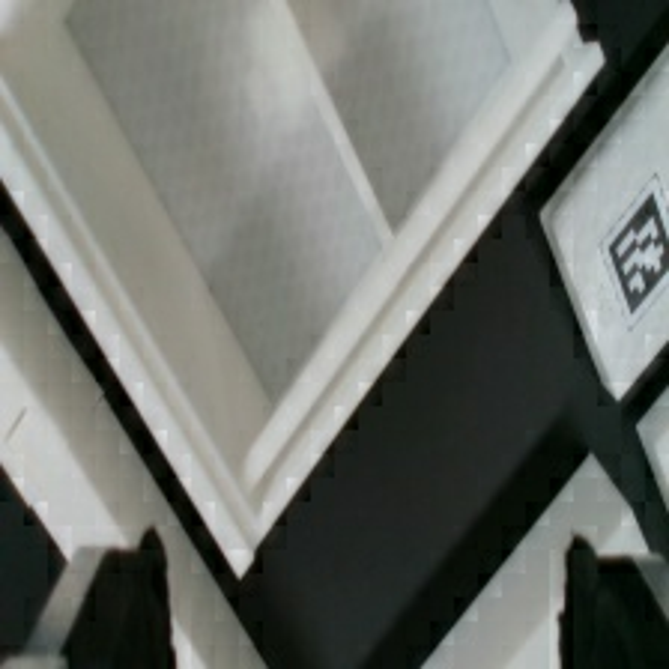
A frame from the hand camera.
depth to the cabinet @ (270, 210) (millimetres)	189
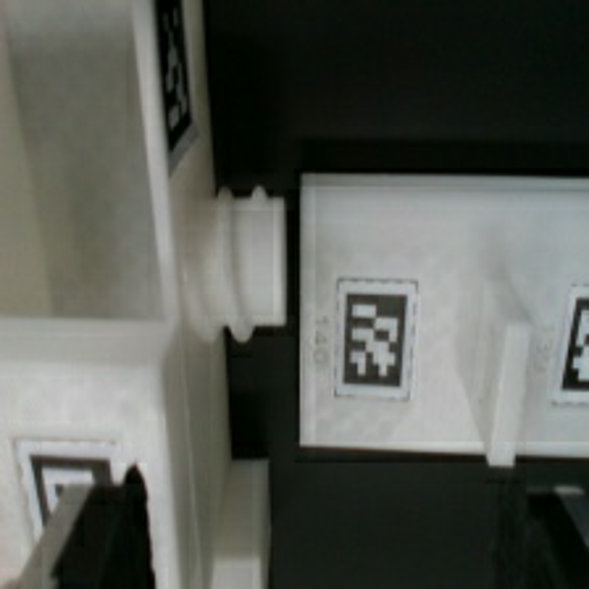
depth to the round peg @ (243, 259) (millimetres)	108
